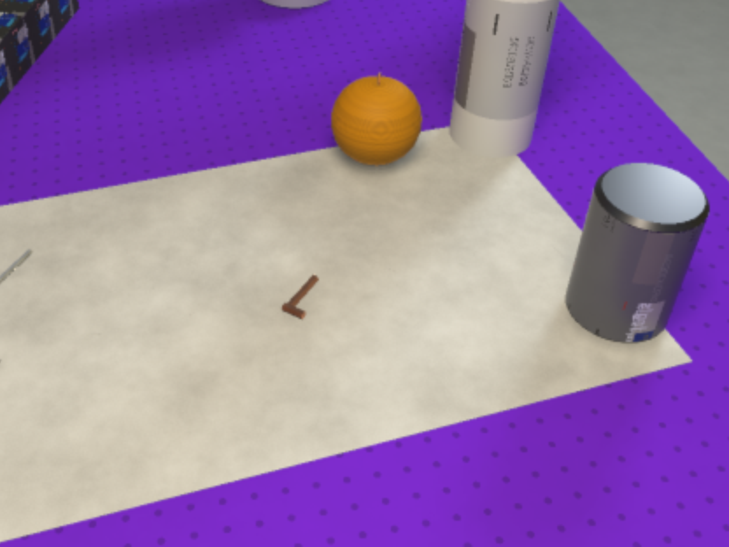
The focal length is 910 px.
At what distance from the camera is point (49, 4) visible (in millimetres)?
935

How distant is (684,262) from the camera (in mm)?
620

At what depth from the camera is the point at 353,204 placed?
770 mm

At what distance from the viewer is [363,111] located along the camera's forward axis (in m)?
0.76

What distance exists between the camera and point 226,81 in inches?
35.79

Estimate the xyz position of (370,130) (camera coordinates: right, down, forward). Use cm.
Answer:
(0.5, -12.0, 76.3)

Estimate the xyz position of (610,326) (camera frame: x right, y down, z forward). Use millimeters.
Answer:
(172, 37, 654)

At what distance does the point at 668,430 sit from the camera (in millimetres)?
611

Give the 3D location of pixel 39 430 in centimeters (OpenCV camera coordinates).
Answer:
(-21.0, 10.1, 58.0)

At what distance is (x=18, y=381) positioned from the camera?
609mm

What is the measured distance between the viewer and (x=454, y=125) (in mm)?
837

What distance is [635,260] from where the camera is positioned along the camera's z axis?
0.61 metres
